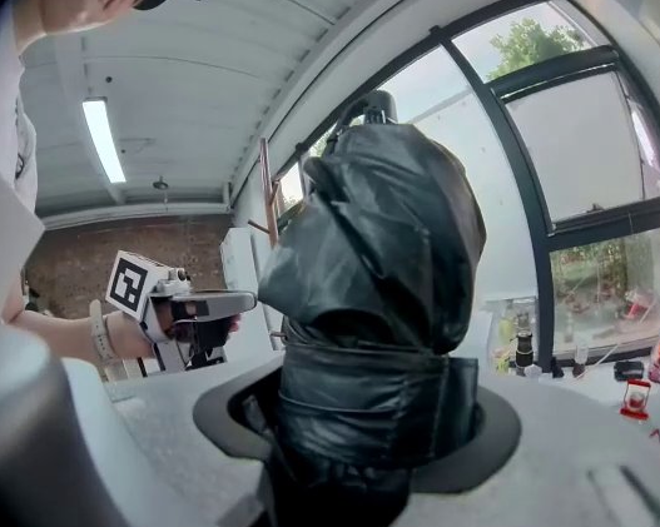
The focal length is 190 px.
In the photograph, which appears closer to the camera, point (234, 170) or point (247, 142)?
point (247, 142)

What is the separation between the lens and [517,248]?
26.91 inches

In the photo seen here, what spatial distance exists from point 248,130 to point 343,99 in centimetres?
117.3

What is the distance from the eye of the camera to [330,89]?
1.243 m

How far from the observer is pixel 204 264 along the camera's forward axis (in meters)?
2.938

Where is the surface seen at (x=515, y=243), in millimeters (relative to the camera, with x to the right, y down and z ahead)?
(923, -102, 689)

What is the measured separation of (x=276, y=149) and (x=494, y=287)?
93.72 inches

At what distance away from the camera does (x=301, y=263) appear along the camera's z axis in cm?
8.4

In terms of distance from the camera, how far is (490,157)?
28.18 inches

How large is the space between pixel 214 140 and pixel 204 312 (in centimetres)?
254.8

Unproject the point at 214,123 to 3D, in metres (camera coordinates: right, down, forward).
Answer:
(-1.264, -1.462, 1.621)

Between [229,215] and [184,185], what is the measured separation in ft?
3.042

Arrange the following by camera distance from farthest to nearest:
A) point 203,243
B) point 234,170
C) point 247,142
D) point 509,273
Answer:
1. point 203,243
2. point 234,170
3. point 247,142
4. point 509,273

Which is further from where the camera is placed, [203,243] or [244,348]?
[203,243]

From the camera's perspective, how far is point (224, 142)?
1957mm

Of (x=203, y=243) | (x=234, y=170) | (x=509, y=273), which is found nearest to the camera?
(x=509, y=273)

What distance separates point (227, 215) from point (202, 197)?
0.542 metres

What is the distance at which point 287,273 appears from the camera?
8.6 centimetres

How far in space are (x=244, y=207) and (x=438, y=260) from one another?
3.096 meters

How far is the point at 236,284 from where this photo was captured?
7.508ft

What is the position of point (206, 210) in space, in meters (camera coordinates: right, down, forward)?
(-2.071, -0.856, 2.879)

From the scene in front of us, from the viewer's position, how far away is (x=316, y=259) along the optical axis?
0.268 ft

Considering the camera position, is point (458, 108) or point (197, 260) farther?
point (197, 260)
